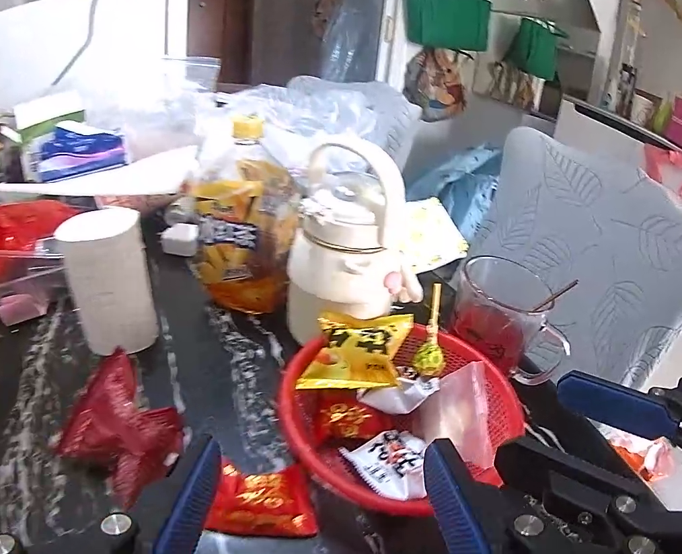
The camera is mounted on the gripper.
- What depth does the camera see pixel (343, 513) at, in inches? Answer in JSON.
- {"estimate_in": 10.1}
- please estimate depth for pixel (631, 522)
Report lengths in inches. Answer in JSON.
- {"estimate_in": 3.0}
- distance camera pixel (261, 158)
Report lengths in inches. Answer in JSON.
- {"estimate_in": 14.6}
